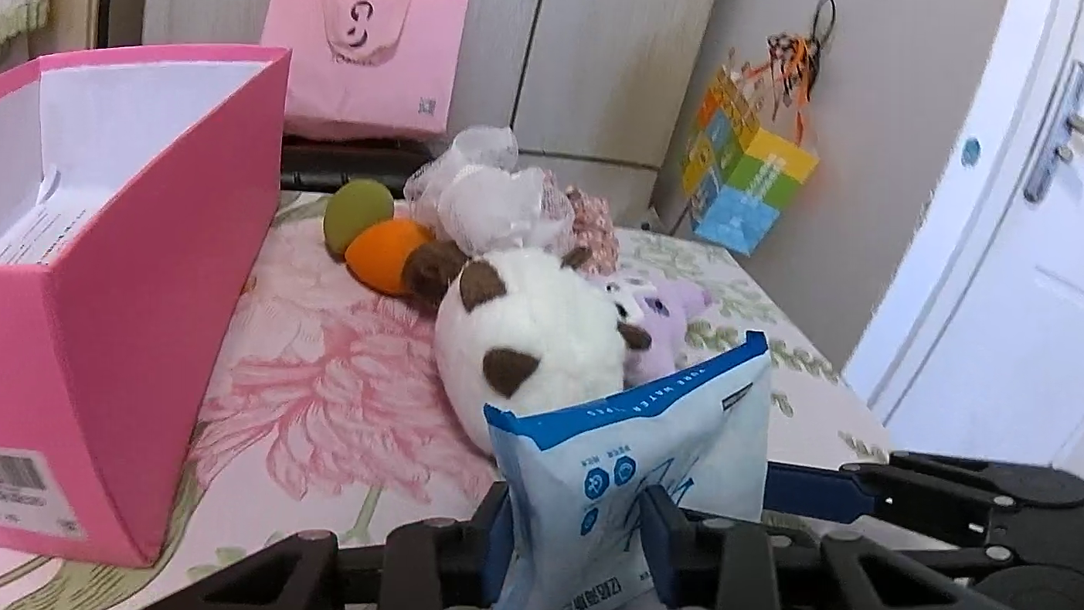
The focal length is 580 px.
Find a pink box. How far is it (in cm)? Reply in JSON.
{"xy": [80, 359], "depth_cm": 9.3}
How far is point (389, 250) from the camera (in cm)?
28.0
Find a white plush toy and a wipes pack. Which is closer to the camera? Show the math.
White plush toy: pixel (527, 338), depth ≈ 19.8 cm
Wipes pack: pixel (690, 432), depth ≈ 15.5 cm
Depths: 15.5 < 19.8
Closer: wipes pack
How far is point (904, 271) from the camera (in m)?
0.635
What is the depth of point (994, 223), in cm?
60.5
